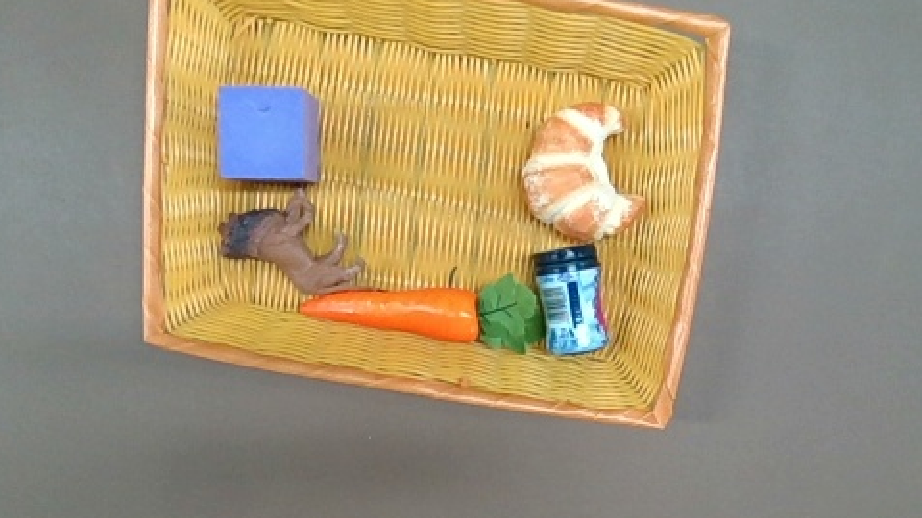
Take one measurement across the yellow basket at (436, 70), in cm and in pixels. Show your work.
True size ≈ 39.7 cm
Edge pixels: (146, 143), (705, 224)
Apparent size = √((705 - 146)² + (224 - 143)²) = 565 px
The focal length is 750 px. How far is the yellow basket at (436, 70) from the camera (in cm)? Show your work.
Depth = focal length · true size / apparent size = 750 · 39.7 / 565 = 52.7 cm
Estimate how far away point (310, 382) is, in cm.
60.9
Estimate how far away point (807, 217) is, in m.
0.580
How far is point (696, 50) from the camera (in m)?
0.515
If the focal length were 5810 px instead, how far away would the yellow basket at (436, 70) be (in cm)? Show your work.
Depth = focal length · true size / apparent size = 5810 · 39.7 / 565 = 408.2 cm
